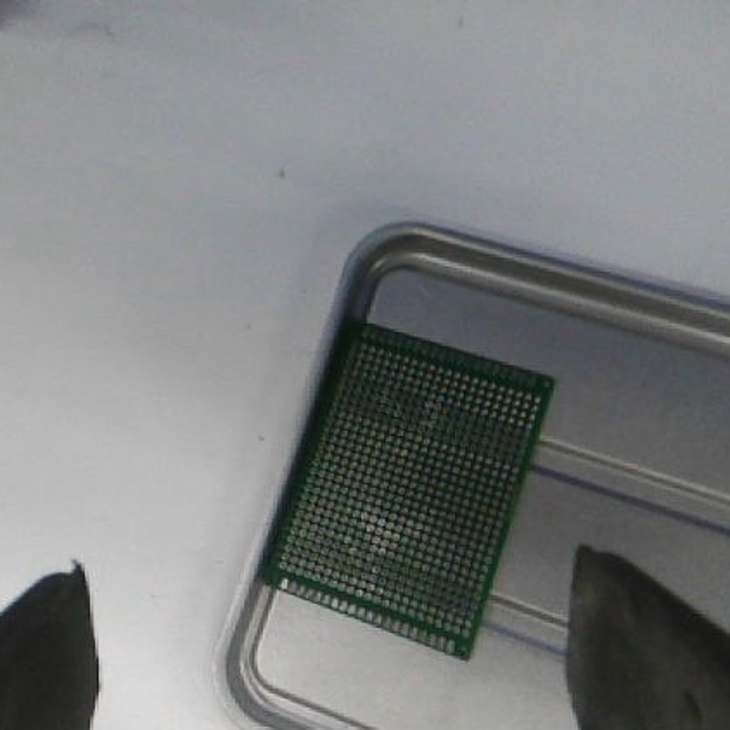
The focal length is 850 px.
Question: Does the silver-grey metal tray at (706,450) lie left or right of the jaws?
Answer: Right

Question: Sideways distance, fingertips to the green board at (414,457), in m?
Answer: Right 0.024 m

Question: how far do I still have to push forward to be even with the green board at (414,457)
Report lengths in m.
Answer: 0.123 m

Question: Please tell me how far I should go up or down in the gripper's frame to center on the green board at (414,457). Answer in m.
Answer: Down 0.031 m

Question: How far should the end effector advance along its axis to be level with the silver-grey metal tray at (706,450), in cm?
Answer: 11.5 cm

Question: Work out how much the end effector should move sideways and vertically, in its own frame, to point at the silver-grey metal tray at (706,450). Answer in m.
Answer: Right 0.102 m; down 0.024 m

